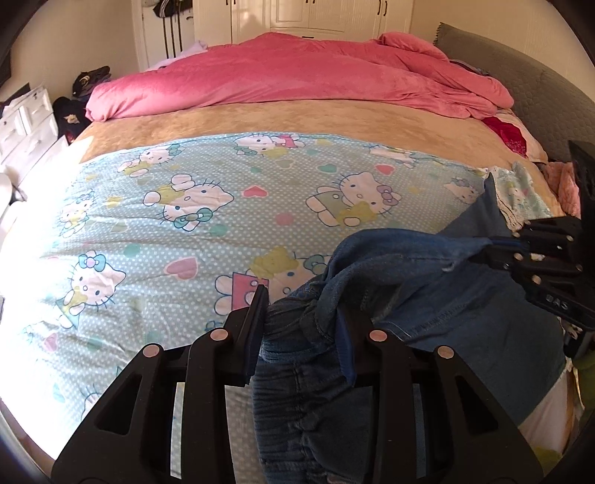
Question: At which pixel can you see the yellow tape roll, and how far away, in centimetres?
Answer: I can't find the yellow tape roll in this picture.

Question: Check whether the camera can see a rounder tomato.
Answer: no

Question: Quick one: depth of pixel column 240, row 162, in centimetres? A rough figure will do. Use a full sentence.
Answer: From the lens, pixel column 240, row 162 is about 34 cm away.

